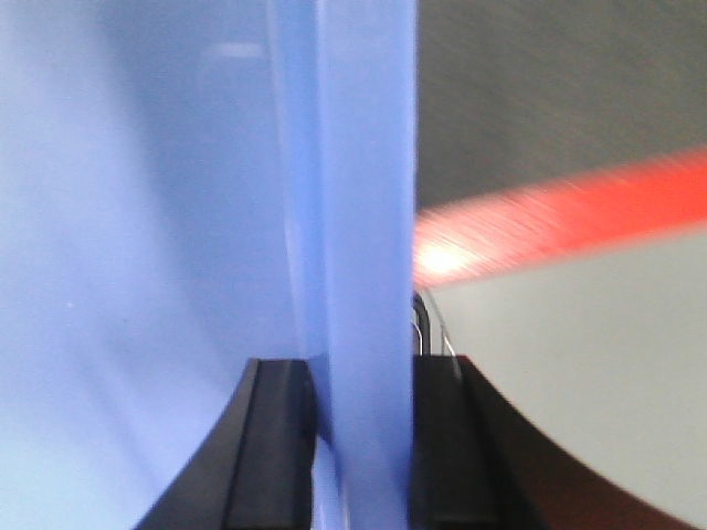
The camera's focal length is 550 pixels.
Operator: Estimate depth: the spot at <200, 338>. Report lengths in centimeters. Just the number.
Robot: 15.6
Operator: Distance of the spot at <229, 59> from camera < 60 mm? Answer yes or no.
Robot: No.
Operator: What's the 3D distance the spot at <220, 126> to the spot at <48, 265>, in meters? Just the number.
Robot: 0.061
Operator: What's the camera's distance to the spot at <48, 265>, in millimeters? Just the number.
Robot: 150
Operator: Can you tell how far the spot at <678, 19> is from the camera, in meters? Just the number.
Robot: 0.218
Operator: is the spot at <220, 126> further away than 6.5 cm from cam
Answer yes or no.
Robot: Yes.
